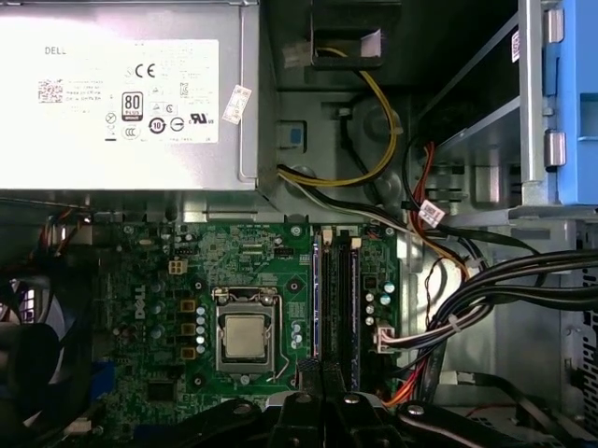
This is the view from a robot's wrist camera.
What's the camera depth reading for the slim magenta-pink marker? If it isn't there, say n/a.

n/a

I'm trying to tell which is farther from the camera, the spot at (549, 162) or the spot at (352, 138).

That would be the spot at (352, 138).

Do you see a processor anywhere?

Yes

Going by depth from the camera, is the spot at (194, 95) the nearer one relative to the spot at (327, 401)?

No

